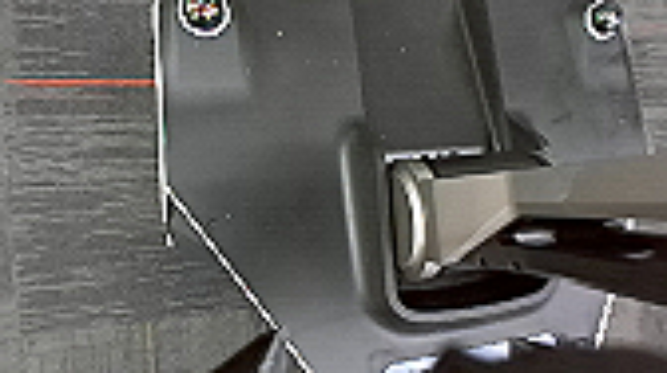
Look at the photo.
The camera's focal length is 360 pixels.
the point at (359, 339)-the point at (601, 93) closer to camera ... the point at (359, 339)
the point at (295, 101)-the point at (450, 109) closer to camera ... the point at (295, 101)
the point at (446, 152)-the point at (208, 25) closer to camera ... the point at (208, 25)
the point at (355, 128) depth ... 0.410 metres
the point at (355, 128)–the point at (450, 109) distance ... 0.153 metres
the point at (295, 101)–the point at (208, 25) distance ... 0.122 metres
